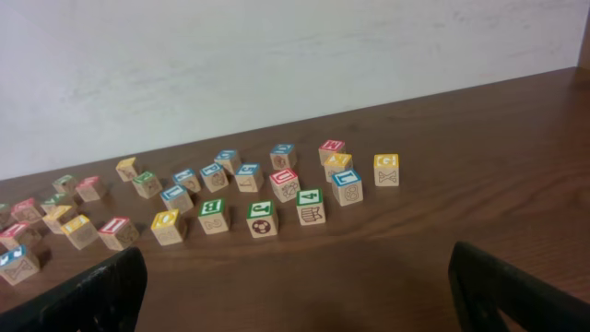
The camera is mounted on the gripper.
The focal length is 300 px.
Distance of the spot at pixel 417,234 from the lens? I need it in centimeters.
30.9 cm.
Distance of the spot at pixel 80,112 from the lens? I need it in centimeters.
59.7 cm.
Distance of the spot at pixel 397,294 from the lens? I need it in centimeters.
25.8 cm.
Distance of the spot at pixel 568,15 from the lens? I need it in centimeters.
53.9 cm.
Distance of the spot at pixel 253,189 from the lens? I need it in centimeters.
43.1 cm.
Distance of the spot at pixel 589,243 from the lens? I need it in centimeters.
26.3 cm.
